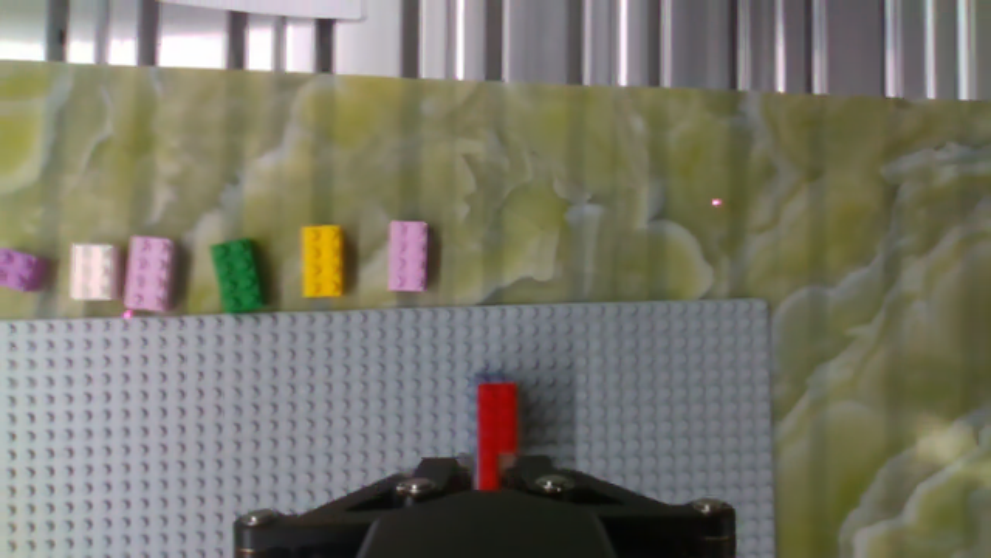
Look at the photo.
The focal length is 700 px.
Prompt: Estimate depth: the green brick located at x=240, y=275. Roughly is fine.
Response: Around 31 cm.

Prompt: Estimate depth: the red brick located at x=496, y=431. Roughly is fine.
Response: Around 29 cm.

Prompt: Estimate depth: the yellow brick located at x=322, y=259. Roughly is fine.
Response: Around 31 cm.

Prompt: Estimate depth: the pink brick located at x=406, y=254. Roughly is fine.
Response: Around 32 cm.

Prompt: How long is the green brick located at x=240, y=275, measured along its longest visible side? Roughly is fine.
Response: Around 3 cm, longest side.

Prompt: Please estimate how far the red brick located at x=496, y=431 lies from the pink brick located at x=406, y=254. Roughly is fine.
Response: Estimated: 9 cm.

